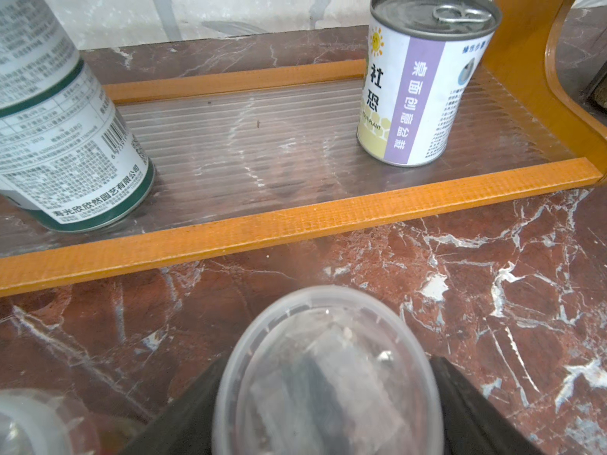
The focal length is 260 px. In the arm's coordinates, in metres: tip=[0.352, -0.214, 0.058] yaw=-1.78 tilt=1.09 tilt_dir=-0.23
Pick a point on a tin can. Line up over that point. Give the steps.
Tin can: at (430, 38)
Spot straight below the gripper: (325, 385)
Offset right in the image: about 0.052 m
Offset up in the image: about 0.136 m
Image right, in the arm's axes = (cos(yaw), sin(yaw)) = (cos(-1.78), sin(-1.78)) = (-0.208, -0.978)
Image up, in the arm's axes = (-sin(yaw), cos(yaw)) = (0.978, -0.208)
Move = offset right * image right + offset up * image up = 0.052 * (-0.208, -0.978) + 0.136 * (0.978, -0.208) = (0.122, -0.079) m
New position = tip + move = (0.352, -0.214) + (0.122, -0.079) = (0.474, -0.293) m
Length of the move = sqrt(0.122^2 + (-0.079)^2) = 0.145 m
Lined up before the move (within 0.02 m)? 0.145 >= 0.02, so no
